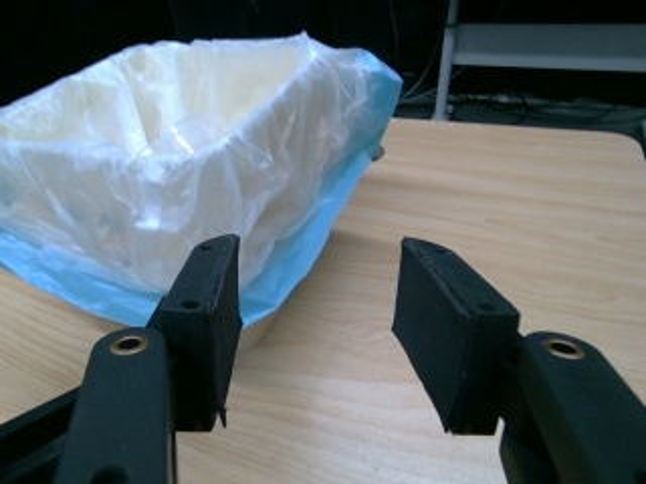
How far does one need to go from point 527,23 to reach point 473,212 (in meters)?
1.654

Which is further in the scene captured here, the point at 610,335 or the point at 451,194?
the point at 451,194

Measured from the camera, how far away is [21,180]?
203 millimetres

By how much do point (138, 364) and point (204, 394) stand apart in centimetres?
1.6

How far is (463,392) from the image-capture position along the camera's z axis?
3.04 inches

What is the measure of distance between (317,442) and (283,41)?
0.241 m

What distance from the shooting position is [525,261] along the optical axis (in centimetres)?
32.7

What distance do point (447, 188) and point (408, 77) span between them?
1.789m

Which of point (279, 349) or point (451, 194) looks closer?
point (279, 349)

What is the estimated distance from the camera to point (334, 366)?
0.267 m

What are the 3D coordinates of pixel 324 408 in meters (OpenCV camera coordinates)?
(0.000, 0.093, 0.247)

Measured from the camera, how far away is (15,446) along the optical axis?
0.186ft

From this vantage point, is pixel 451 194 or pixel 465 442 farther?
pixel 451 194

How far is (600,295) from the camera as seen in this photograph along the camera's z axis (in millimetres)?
299

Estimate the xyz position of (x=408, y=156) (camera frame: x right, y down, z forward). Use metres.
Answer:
(0.084, -0.086, 0.447)

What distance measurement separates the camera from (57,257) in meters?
0.218

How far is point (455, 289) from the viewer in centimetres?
8.1
